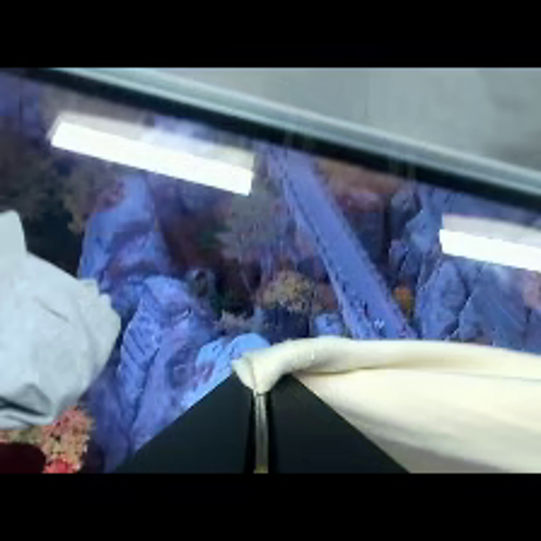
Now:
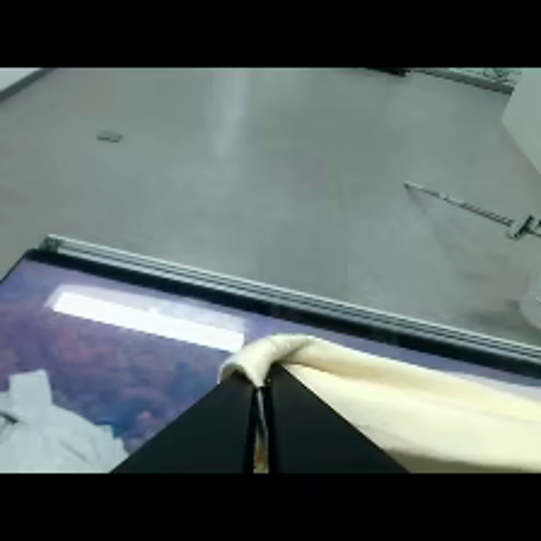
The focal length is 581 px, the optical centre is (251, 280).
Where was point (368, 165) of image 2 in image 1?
out of view
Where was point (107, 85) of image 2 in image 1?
out of view
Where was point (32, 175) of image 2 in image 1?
out of view
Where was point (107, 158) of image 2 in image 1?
out of view
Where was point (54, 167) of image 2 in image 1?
out of view
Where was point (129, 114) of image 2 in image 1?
out of view
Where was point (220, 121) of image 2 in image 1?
out of view
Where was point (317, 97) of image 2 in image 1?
out of view
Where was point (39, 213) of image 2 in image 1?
out of view
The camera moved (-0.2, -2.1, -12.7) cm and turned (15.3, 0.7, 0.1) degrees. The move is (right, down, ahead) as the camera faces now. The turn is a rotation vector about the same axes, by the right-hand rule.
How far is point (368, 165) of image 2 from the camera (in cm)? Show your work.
In image 1: out of view, so can't triangulate
Depth ≈ 169.3 cm
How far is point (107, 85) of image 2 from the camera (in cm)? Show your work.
In image 1: out of view, so can't triangulate
Depth ≈ 175.6 cm
